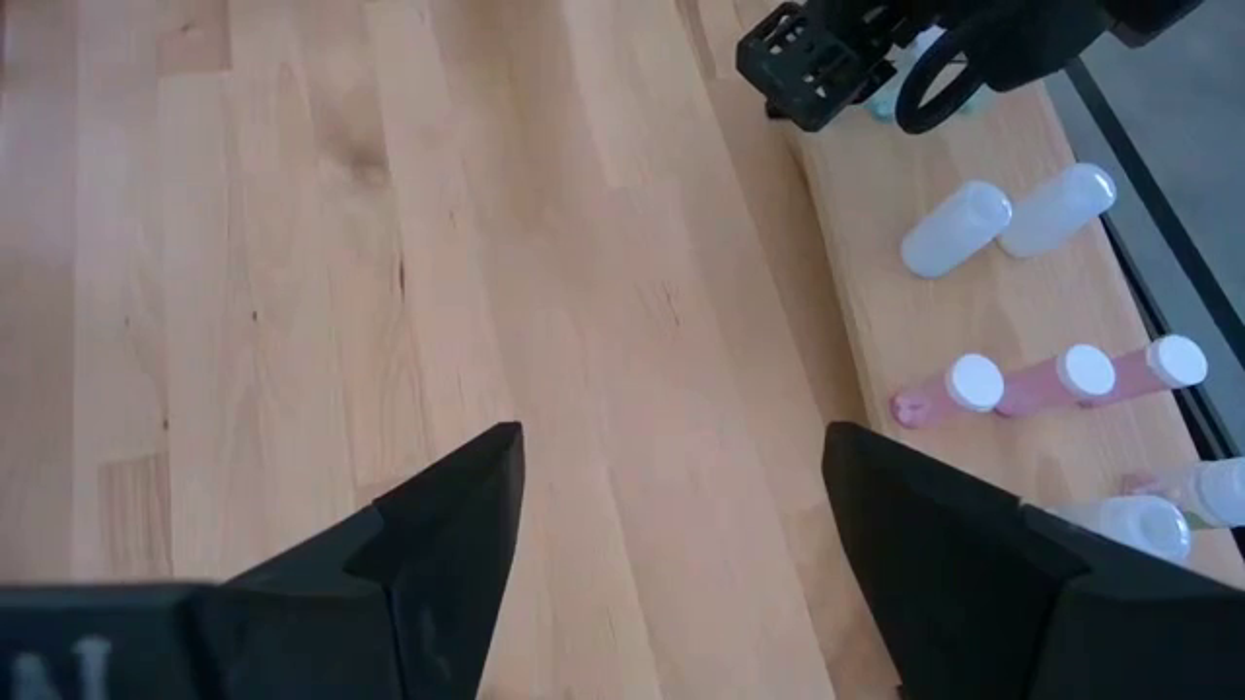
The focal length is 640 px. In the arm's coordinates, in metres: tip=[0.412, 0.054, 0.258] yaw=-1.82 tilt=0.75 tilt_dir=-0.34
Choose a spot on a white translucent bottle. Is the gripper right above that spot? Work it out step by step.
White translucent bottle: pixel (1138, 522)
Spot straight below the gripper: (604, 556)
Offset right in the image: about 0.244 m
Offset up in the image: about 0.011 m
Image right, in the arm's axes = (cos(yaw), sin(yaw)) = (cos(-1.82), sin(-1.82)) = (-0.247, -0.969)
Image up, in the arm's axes = (-sin(yaw), cos(yaw)) = (0.969, -0.247)
Move = offset right * image right + offset up * image up = 0.244 * (-0.247, -0.969) + 0.011 * (0.969, -0.247) = (-0.050, -0.239) m
New position = tip + move = (0.412, 0.054) + (-0.050, -0.239) = (0.362, -0.185) m
Distance to move = sqrt((-0.050)^2 + (-0.239)^2) = 0.244 m
Lined up (within 0.02 m)? 0.244 >= 0.02, so no
